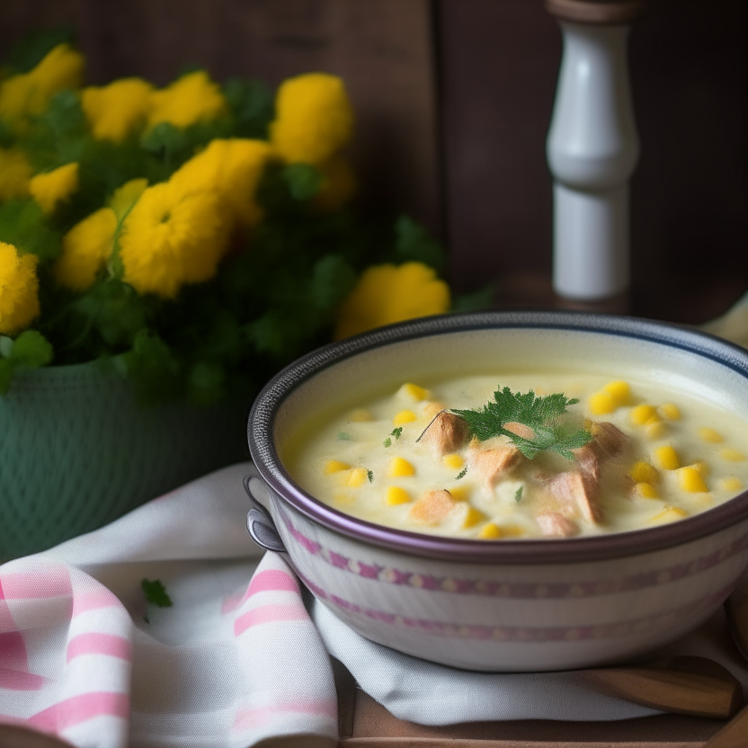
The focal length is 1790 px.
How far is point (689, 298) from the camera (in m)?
0.935
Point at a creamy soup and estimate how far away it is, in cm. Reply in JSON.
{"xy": [529, 455], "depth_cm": 66.6}
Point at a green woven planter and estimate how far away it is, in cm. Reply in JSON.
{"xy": [56, 450], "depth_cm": 74.6}
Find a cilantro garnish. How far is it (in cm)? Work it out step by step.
Position in the image: (527, 418)
Opposite edges: (452, 410), (591, 434)
Apparent size = √((591 - 452)² + (434 - 410)²) = 141 px
Real size ≈ 5.5 cm
Distance = focal length × real size / apparent size = 1790 × 5.5 / 141 = 69.8 cm
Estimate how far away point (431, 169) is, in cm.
91.4
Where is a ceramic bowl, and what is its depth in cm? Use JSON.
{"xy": [523, 574], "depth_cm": 59.9}
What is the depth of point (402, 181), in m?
0.915
